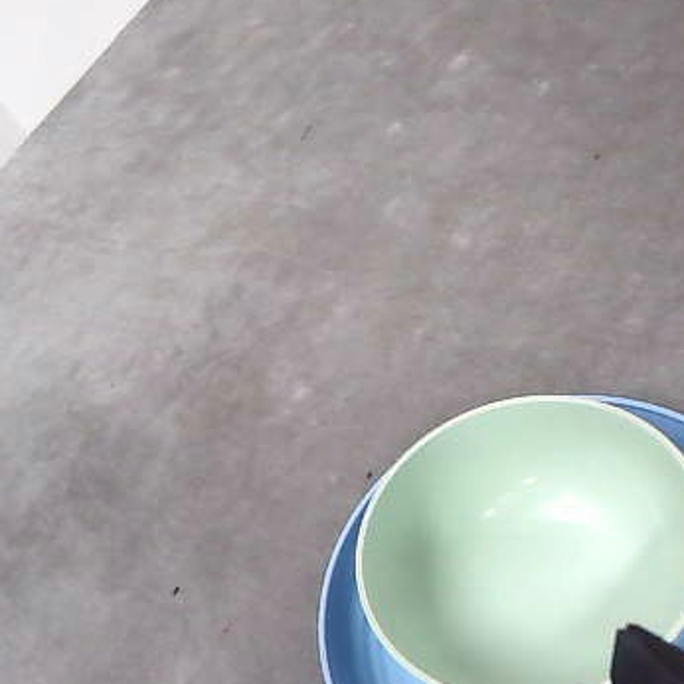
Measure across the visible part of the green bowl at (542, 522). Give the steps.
Real span ≈ 13.3 cm
Edge pixels: (394, 655), (671, 444)
Span in pixels = √((671 − 394)² + (655 − 444)²) = 348 px
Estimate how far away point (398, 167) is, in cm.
59.9
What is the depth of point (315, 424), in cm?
50.2
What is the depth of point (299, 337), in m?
0.55
